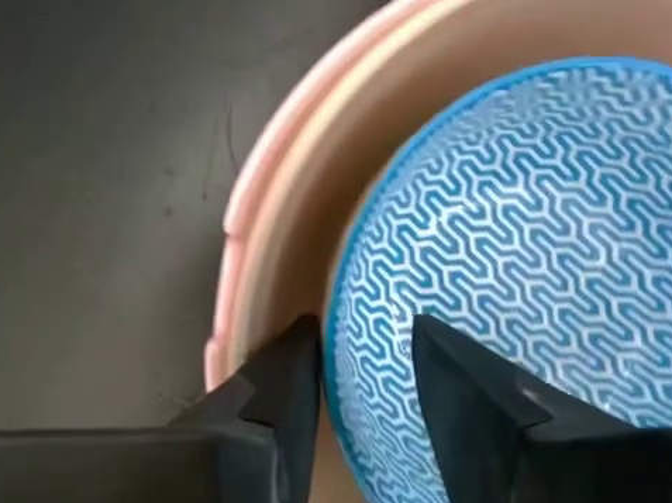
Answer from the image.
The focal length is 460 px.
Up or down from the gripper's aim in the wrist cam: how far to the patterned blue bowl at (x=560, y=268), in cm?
Up 1.6 centimetres
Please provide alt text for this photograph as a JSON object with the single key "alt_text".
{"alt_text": "Black gripper jaws positioned over a round blue and white patterned item inside a pink container on a dark surface."}
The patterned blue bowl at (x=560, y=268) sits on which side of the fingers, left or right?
Right
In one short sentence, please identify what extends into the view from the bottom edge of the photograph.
The black jaws of a gripper extend into the view from the bottom edge.
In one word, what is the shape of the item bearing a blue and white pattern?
Round
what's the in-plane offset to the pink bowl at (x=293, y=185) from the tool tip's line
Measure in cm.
Left 1.6 centimetres; up 3.7 centimetres
